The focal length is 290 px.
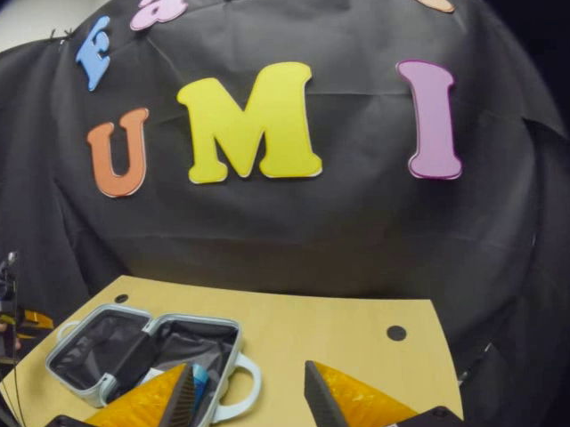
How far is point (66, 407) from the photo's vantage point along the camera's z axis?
1.261ft

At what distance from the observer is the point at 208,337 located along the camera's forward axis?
630mm

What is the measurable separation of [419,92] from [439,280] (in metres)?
0.59

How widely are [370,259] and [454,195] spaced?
319 mm

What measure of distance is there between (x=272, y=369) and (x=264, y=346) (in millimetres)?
88

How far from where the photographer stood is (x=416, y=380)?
0.48 m

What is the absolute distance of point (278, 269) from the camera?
0.88 m

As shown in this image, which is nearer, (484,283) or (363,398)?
(363,398)

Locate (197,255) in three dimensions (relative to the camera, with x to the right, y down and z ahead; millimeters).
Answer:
(-288, 153, 929)

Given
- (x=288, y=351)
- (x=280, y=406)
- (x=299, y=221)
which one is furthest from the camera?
(x=299, y=221)

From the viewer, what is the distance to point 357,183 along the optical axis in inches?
29.56

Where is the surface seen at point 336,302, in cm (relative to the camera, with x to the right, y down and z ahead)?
(15.7, 28.5, 81.4)

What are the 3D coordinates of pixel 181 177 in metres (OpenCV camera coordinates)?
(-0.315, -0.138, 0.874)

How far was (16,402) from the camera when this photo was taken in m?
0.34

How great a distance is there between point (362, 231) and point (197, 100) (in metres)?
0.62

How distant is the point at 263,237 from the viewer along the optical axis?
85.4cm

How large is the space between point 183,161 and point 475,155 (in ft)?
2.75

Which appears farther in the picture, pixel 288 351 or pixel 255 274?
pixel 255 274

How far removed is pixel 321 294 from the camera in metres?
0.87

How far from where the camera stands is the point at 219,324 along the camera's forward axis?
0.62 metres

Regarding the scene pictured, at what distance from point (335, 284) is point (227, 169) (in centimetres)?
49.4

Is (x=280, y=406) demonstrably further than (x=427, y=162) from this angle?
No

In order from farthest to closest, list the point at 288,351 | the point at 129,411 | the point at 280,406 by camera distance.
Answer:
the point at 288,351 → the point at 280,406 → the point at 129,411
